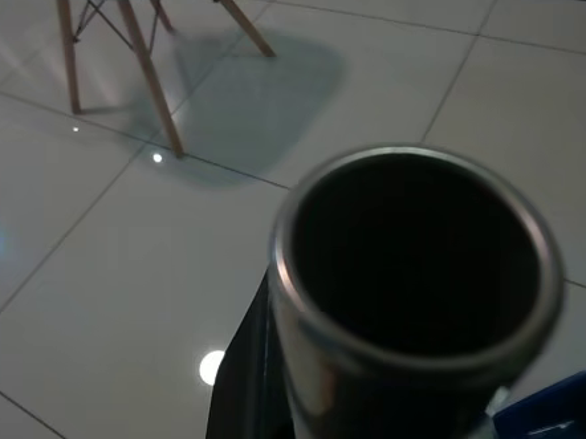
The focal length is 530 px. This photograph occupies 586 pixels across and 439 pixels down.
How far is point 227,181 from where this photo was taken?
0.86 meters

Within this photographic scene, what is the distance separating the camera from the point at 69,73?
952 mm

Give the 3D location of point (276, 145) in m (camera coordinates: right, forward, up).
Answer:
(-0.026, 0.880, 0.122)

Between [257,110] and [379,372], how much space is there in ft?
2.95

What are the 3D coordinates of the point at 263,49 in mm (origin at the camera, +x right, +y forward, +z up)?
(-55, 995, 318)

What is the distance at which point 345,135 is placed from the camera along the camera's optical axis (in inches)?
34.23

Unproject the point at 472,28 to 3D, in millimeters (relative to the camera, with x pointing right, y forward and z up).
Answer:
(334, 972, 354)

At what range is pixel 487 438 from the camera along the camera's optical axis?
7.5 cm

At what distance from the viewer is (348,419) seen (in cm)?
6.5

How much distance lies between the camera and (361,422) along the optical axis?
0.06m

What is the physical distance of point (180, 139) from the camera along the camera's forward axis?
3.014ft

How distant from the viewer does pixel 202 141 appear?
35.73 inches

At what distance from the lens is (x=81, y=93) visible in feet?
3.36
